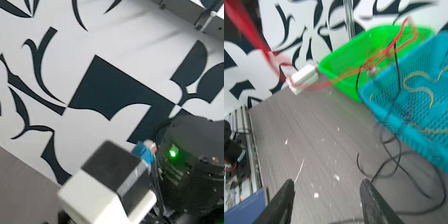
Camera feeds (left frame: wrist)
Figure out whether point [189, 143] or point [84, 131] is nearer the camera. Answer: point [189, 143]
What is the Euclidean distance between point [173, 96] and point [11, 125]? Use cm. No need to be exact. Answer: ~40 cm
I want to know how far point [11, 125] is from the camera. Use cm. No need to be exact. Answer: ~74 cm
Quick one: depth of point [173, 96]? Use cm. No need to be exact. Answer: ~69 cm
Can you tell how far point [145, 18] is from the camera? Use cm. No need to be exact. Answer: ~65 cm
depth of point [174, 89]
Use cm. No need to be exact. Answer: ~69 cm
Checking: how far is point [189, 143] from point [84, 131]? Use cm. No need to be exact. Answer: ~52 cm
